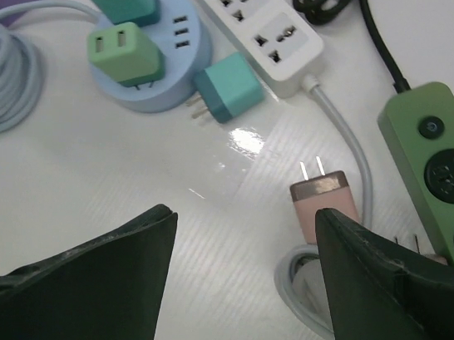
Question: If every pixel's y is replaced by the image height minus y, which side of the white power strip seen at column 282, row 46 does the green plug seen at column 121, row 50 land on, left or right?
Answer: Left

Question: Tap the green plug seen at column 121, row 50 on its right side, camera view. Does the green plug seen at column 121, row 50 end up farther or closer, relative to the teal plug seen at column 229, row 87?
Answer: Farther

